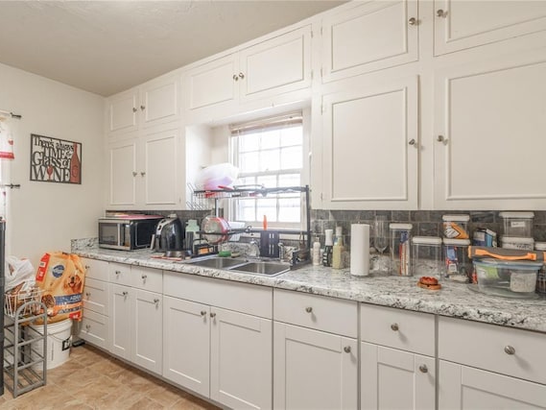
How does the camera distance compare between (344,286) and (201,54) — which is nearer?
(344,286)

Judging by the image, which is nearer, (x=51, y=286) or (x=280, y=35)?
(x=280, y=35)

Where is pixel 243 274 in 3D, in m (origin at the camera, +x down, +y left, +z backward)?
(0.40, 0.17, -1.67)

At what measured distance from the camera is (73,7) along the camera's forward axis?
174 centimetres

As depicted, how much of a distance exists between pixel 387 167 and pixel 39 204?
299 centimetres

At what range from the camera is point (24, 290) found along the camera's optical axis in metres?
2.20

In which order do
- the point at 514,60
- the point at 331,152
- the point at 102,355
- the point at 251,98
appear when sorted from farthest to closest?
the point at 102,355, the point at 251,98, the point at 331,152, the point at 514,60

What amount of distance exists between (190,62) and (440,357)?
259 centimetres

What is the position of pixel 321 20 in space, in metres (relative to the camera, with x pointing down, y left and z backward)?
(-1.15, -0.30, -1.80)

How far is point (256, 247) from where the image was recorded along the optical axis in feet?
7.58

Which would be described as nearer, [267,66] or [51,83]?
[267,66]

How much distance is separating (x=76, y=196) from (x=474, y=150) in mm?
3357

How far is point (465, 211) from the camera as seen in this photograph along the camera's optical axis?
1.62 meters

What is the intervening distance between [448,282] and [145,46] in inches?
100

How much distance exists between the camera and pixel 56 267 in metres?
2.43

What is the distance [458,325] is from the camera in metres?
1.13

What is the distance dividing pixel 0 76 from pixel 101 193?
128 cm

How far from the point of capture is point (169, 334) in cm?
199

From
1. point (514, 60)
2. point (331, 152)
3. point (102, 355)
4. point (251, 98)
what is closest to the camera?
point (514, 60)

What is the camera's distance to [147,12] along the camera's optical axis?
1.79m

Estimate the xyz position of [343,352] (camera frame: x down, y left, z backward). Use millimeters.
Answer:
(692, -327, -1355)

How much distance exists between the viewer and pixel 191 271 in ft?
6.04

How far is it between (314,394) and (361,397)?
24 centimetres
